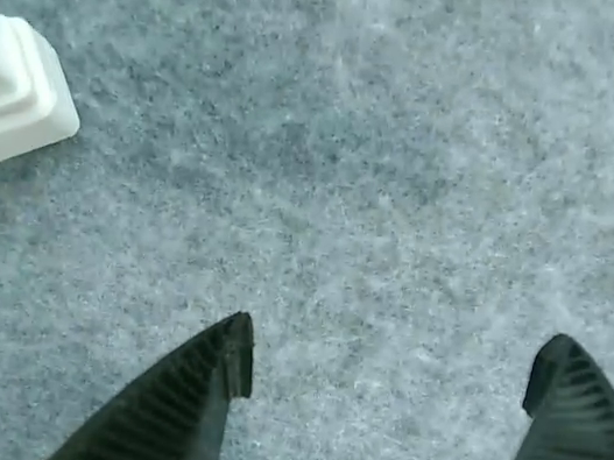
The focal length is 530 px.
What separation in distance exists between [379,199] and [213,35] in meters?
0.07

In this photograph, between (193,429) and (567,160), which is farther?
(567,160)

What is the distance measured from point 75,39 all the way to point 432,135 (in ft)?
0.38

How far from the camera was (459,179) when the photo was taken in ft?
0.56

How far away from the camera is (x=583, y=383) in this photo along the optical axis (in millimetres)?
101

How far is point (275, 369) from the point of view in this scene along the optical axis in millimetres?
181

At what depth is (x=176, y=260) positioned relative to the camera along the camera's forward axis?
17.5 centimetres

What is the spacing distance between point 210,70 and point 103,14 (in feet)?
0.12

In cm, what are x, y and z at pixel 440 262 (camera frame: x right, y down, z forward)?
(4.4, 1.1, 17.4)

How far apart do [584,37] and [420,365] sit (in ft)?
0.38

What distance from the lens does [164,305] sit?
178mm

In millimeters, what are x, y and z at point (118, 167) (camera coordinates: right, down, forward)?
(-61, -20, 170)

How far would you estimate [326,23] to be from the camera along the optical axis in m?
0.16

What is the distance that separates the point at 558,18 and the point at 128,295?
0.530 ft

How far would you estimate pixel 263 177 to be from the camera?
17.0 centimetres

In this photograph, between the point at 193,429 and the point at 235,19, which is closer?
the point at 193,429

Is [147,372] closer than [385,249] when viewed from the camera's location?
Yes

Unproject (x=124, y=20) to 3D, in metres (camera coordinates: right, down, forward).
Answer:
(-0.056, -0.064, 0.163)

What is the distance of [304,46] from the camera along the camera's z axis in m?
0.16

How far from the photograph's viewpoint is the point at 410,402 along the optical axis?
181 millimetres

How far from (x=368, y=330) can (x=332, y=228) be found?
0.121 ft
